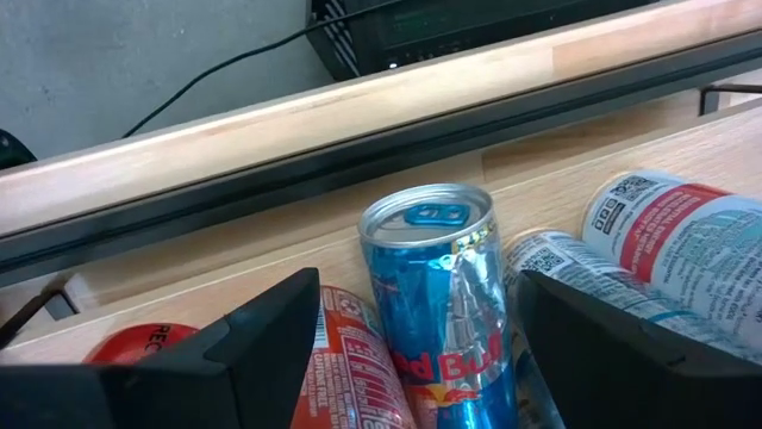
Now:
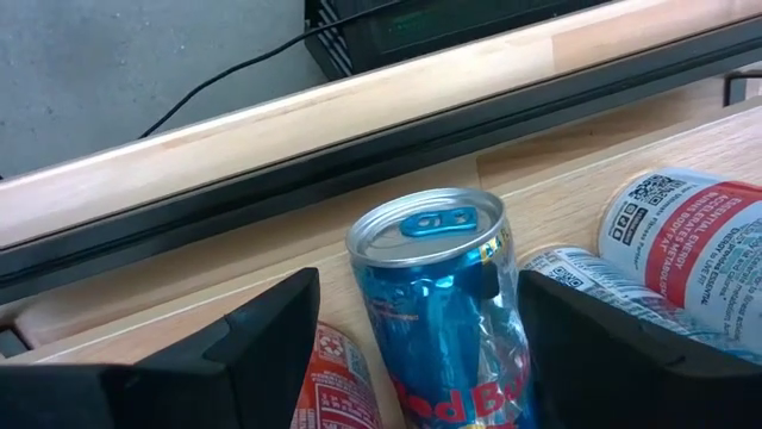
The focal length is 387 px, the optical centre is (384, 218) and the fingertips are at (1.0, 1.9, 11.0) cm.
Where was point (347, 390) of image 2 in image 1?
[367, 341]
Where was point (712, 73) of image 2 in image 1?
[689, 86]
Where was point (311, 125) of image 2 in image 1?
[320, 123]
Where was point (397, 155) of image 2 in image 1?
[401, 152]
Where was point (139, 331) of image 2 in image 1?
[185, 296]
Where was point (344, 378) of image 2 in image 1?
[364, 332]
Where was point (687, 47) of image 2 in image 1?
[666, 63]
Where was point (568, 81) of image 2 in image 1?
[563, 89]
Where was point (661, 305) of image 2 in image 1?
[628, 278]
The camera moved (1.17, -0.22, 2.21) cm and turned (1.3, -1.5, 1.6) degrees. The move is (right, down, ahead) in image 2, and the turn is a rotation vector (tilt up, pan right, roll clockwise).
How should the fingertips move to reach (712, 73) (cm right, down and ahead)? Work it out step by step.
Same point in image 1: (689, 86)
Lens distortion: small, but the shift is too small to rely on once the turn is undone
Depth ~ 17.6 cm
Right of the camera ~ 15.1 cm
Down from the camera ~ -6.7 cm
From the fingertips = (right, down, depth) - fingertips = (15.1, -6.7, 17.6) - (1.0, 1.9, 11.0) = (14.1, -8.6, 6.6) cm
Would closing now pinch that exact spot? no
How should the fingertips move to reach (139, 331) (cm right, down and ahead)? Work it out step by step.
Same point in image 1: (185, 296)
Lens distortion: small
Corrected for the turn = (185, 296) rotated by (-1.3, 1.5, -1.6) degrees = (199, 309)
Parallax in x = 199 - 139 = 60 px
Pixels from centre = 199 - 384 = -185 px
Depth = (focal length * move right - pixels from centre * move ahead) / parallax = (387 * 1.17 - (-185) * 2.21) / 60 = (452.79 - (-408.85)) / 60 = 861.64 / 60 = 14.4 cm
Right of the camera = (x - centre x) * depth / focal length = (139 - 384) * 14.4 / 387 = -9.1 cm
Down from the camera = (y - centre y) * depth / focal length = (331 - 218) * 14.4 / 387 = 4.2 cm
From the fingertips = (right, down, depth) - fingertips = (-9.1, 4.2, 14.4) - (1.0, 1.9, 11.0) = (-10.1, 2.3, 3.4) cm
Would closing now pinch that exact spot? no
